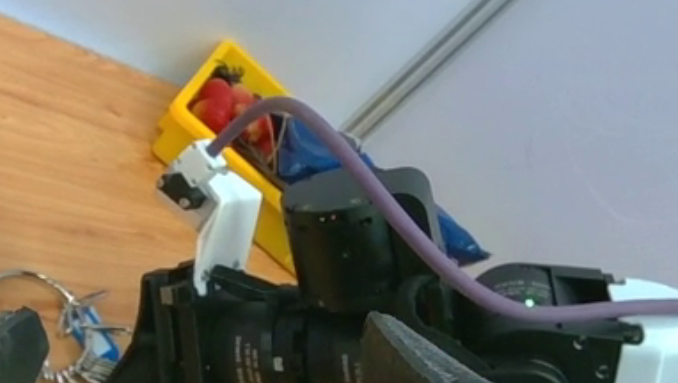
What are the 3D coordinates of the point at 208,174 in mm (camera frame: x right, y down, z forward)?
(-71, -9, 411)

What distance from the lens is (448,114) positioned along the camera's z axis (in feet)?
3.515

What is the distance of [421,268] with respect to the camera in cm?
35.8

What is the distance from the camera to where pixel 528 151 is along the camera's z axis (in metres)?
0.995

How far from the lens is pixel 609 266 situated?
908mm

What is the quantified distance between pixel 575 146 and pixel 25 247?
66.8 cm

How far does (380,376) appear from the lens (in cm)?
13.4

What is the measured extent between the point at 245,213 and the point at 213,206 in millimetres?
23

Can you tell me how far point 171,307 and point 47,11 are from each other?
0.480 meters

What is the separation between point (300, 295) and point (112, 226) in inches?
11.63

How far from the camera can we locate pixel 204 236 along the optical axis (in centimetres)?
40.6

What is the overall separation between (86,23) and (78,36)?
0.59 inches

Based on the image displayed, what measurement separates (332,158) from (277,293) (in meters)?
0.371

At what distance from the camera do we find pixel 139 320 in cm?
41.4

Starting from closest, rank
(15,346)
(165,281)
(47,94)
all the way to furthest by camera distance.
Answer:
(15,346)
(165,281)
(47,94)

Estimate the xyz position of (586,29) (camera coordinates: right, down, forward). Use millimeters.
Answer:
(287, -191, 989)

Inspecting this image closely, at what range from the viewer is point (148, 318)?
0.411m

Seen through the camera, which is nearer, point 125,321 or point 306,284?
point 306,284

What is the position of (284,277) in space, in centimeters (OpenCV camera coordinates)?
(-5.6, 8.6, 76.4)

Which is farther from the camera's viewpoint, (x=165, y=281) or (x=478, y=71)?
(x=478, y=71)

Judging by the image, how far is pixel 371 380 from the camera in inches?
5.47

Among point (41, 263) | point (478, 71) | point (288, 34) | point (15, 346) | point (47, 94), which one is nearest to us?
point (15, 346)

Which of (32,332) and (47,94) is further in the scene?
(47,94)
